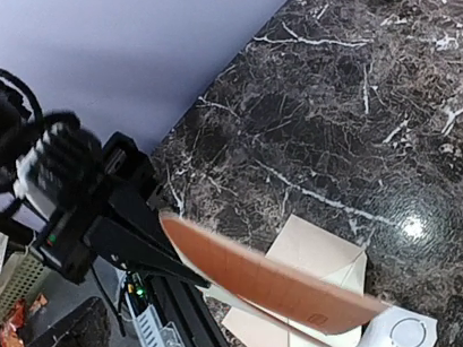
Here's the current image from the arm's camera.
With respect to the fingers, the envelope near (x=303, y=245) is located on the right.
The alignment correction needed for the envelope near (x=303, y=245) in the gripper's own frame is 1 inch to the right and 9 inches down.
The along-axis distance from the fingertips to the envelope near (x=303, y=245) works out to 10 inches.
